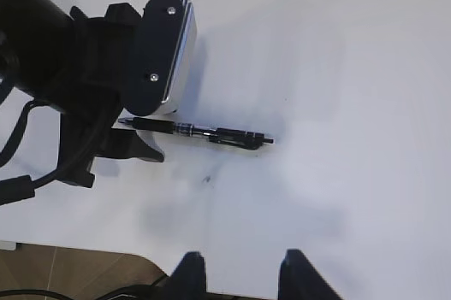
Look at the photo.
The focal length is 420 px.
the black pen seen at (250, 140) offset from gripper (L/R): right: 0.015 metres
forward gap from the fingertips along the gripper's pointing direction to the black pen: 0.250 metres
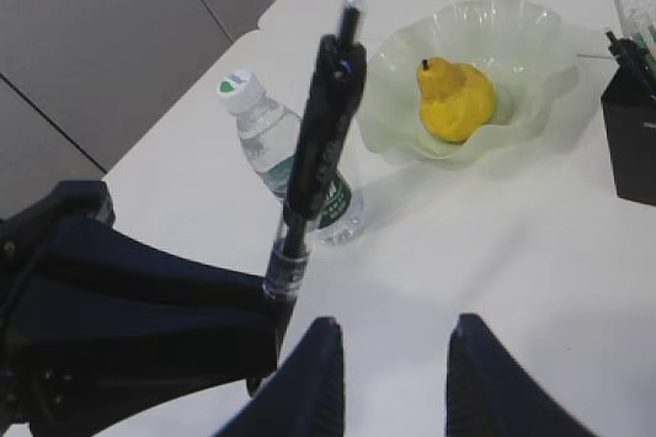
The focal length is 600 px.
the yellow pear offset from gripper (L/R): right: 0.070 metres
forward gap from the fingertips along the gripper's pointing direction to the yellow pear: 0.439 metres
